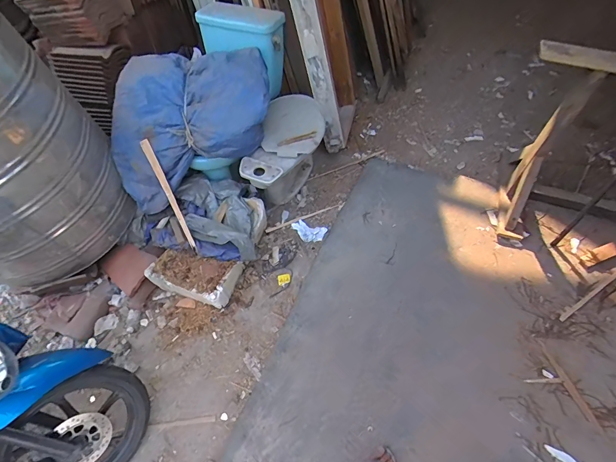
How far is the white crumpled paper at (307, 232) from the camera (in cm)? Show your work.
Opposite edges: (291, 224), (325, 235)
True span ≈ 19.2 cm
Span in pixels = √((325 - 291)² + (235 - 224)²) = 36 px
Focal length ≈ 330 px
Distance = focal length × true span / span in pixels = 330 × 19.2 / 36 = 176.0 cm
